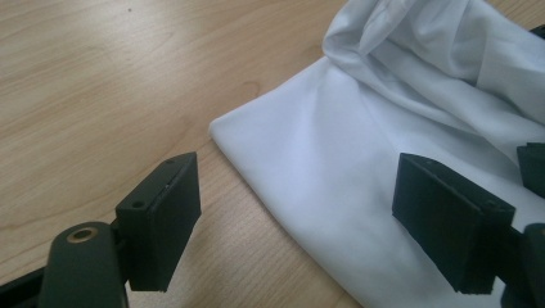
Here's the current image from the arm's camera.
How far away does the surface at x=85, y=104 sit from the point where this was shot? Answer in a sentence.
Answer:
The surface at x=85, y=104 sits 141mm from the camera.
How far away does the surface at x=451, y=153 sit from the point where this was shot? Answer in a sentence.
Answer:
The surface at x=451, y=153 sits 113mm from the camera.
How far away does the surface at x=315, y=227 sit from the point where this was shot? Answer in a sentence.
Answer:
The surface at x=315, y=227 sits 98mm from the camera.
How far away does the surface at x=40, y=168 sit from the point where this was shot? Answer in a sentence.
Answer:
The surface at x=40, y=168 sits 123mm from the camera.
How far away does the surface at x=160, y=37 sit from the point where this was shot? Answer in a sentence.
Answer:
The surface at x=160, y=37 sits 167mm from the camera.
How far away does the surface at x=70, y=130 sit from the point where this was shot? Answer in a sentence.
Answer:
The surface at x=70, y=130 sits 133mm from the camera.
